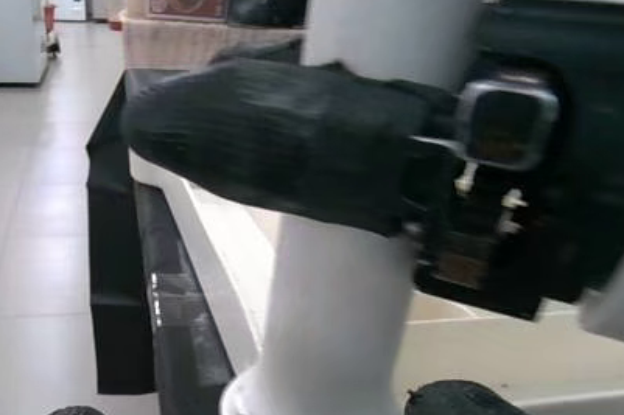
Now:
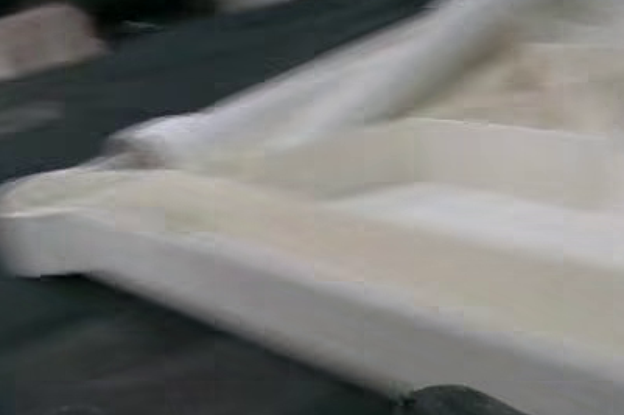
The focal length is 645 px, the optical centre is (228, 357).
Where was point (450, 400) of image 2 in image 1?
on the gripper
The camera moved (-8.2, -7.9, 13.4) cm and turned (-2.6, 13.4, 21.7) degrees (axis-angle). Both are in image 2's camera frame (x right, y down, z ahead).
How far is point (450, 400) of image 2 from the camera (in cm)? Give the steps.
Match in image 1: it moves with the camera, so can't triangulate
Depth: about 9.0 cm
